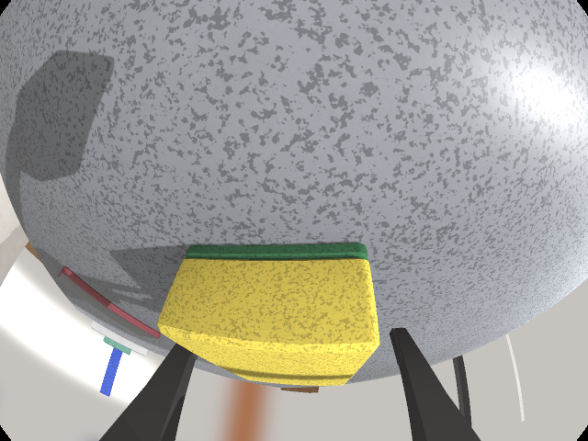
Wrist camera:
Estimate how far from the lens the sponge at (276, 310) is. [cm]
Maybe 6.1 centimetres.
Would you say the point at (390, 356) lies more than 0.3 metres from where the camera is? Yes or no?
no
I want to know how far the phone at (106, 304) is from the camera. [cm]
Estimated at 16.8 centimetres.
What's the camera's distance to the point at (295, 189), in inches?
The depth is 2.5 inches.
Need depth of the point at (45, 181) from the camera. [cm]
The point at (45, 181) sits about 6.6 centimetres away.
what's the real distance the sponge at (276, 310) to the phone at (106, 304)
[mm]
Somewhere around 234 millimetres.
